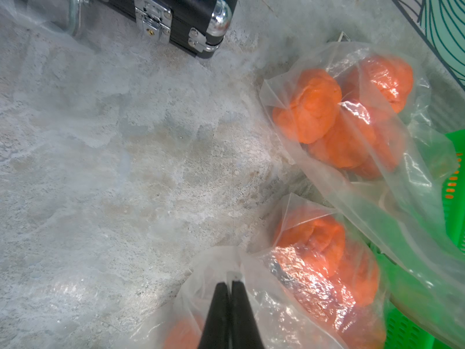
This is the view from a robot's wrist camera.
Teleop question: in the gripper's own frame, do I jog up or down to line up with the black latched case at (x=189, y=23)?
up
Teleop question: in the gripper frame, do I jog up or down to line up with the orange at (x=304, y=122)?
up
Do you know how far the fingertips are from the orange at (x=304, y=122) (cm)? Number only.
15.1
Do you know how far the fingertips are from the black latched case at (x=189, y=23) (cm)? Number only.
16.9
